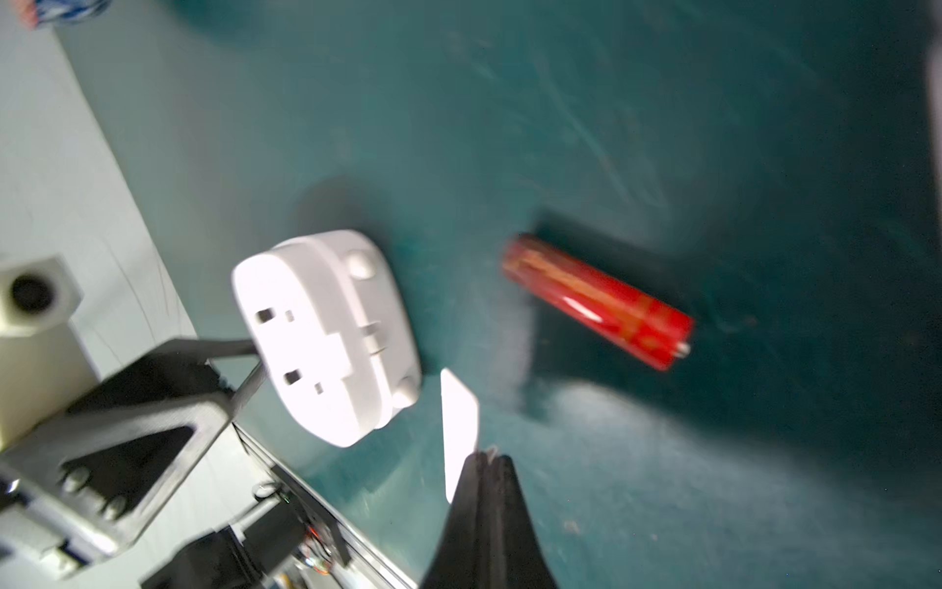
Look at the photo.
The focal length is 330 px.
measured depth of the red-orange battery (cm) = 7.9
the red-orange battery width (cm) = 1.3
